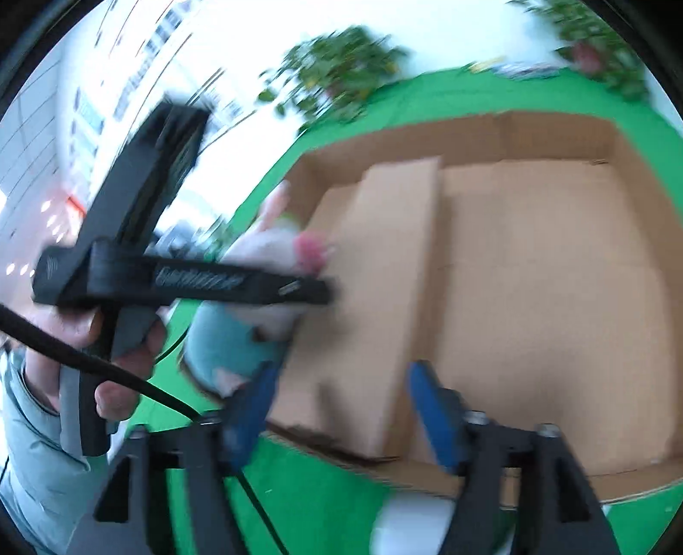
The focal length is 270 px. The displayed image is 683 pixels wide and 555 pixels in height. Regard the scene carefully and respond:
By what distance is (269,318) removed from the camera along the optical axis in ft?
0.655

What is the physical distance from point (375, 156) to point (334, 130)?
49.5 centimetres

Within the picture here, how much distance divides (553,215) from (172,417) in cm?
59.5

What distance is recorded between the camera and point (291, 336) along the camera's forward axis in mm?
212

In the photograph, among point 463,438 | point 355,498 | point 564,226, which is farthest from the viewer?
point 564,226

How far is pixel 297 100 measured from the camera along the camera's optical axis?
2.566 ft

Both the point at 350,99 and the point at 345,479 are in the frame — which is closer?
the point at 345,479

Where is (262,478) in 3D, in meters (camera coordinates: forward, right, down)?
(0.210, -0.084, 0.209)

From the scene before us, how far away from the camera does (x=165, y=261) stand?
0.095 meters

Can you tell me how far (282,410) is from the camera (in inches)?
6.98

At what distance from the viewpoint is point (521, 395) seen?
0.486 ft

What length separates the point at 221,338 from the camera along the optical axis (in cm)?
19.4

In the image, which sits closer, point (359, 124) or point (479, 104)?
point (479, 104)

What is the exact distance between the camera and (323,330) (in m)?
0.203

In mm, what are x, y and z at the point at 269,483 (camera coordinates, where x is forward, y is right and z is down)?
(204, -74, 209)

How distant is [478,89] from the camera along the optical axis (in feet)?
1.760

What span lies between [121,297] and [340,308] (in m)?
0.156

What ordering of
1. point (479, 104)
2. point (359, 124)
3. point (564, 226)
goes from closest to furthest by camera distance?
point (564, 226)
point (479, 104)
point (359, 124)

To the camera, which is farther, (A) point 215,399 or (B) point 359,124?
(B) point 359,124

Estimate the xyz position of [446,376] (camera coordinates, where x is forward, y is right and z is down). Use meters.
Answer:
(0.185, 0.082, 0.076)

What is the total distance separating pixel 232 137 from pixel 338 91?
0.854m

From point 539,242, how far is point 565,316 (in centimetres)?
8.1

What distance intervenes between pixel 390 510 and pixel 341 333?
0.508 ft
